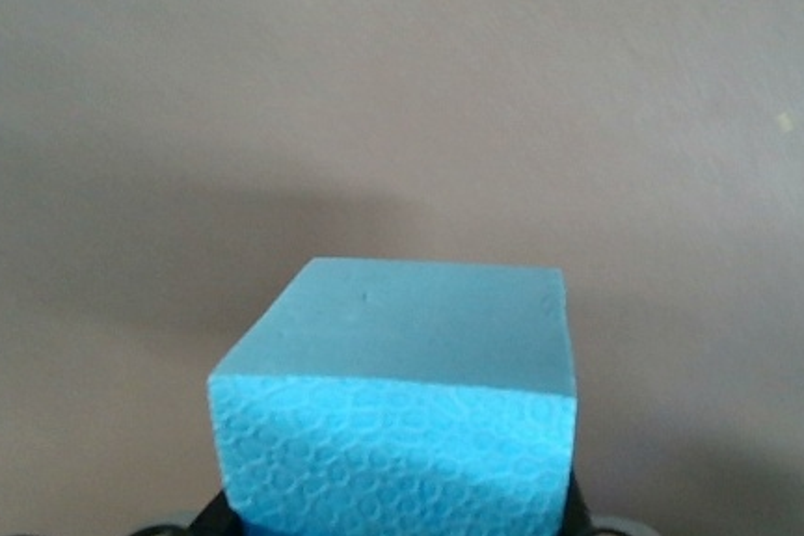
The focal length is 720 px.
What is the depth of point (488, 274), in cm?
16.1
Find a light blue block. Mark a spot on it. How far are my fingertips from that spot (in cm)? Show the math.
Where the fingertips would meet: pixel (411, 500), depth ≈ 16.4 cm
Light blue block: pixel (395, 404), depth ≈ 11.4 cm
Forward = object depth − fingertip depth = 11.4 − 16.4 = -5.0 cm
Right of the fingertips ≈ 0.1 cm
Down from the fingertips ≈ -3.4 cm
Distance = √(forward² + right² + down²) = √((-5.0)² + 0.1² + (-3.4)²) = 6.0 cm
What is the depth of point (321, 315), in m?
0.138
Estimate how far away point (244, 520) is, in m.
0.126
